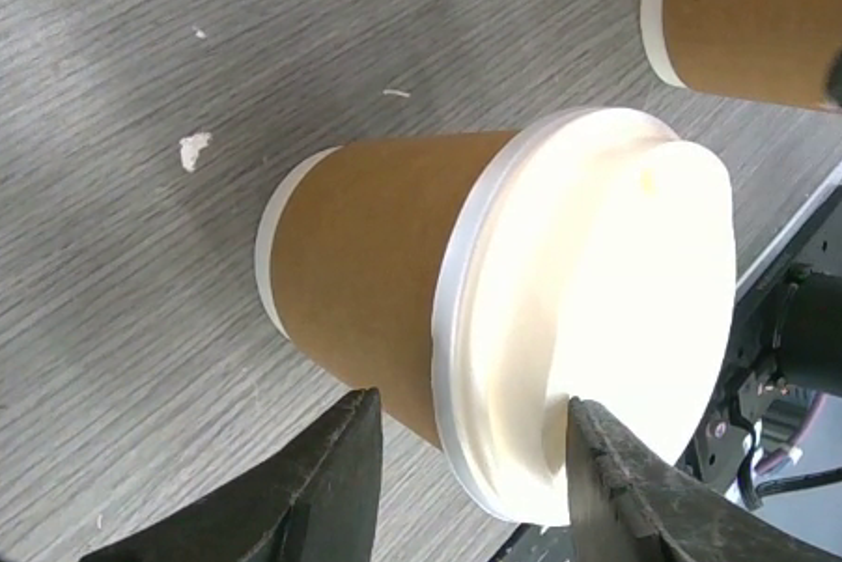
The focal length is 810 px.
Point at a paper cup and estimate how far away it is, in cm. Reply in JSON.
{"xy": [497, 267], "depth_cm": 13.9}
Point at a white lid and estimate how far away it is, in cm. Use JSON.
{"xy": [585, 295], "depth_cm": 14.3}
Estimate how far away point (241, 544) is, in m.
0.08
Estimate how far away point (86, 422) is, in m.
0.19
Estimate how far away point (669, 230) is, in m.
0.16
